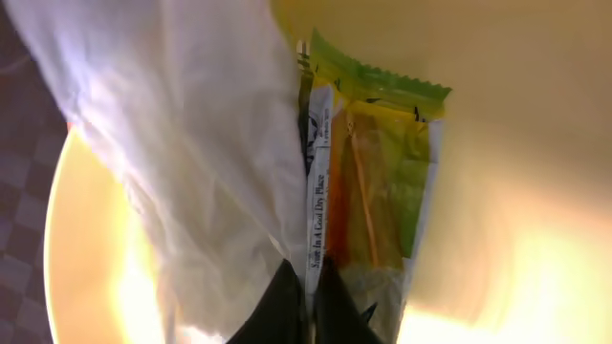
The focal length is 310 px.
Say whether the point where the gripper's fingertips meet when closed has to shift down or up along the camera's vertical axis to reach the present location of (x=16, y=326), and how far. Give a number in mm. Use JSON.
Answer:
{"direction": "down", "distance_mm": 23}

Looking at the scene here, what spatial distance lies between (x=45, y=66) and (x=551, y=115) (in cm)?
15.8

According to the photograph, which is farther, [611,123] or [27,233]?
[27,233]

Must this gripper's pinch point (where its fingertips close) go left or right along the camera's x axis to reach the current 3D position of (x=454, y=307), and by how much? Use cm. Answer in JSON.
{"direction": "right", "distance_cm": 4.8}

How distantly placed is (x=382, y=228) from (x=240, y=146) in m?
0.05

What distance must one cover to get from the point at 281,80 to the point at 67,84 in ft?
0.23

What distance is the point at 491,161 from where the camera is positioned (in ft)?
0.30

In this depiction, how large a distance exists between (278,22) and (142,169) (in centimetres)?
6.3

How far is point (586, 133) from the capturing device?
0.09 meters

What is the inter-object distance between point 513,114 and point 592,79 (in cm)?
2.1

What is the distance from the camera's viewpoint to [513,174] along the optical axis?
0.296ft

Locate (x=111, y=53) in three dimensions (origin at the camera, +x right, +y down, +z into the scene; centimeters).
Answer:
(-6.2, -3.8, 9.9)

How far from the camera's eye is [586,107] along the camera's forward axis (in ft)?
0.28

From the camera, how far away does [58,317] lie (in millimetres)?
90

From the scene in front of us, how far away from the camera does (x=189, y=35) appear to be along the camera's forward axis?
0.313 ft

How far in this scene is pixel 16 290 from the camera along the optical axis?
0.11 m

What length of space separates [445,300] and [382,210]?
0.115 feet

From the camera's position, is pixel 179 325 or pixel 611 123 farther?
pixel 179 325

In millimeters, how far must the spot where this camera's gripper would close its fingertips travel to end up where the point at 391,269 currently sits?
28

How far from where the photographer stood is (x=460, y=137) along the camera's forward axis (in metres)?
0.09

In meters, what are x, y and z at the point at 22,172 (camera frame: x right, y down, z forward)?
(-0.100, 0.001, 0.109)

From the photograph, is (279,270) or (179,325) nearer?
(279,270)

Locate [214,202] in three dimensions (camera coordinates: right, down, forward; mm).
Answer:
(-29, 10, 101)

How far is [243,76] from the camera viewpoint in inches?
3.75

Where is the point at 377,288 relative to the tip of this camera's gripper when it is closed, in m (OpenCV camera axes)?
(0.023, 0.001, 0.001)
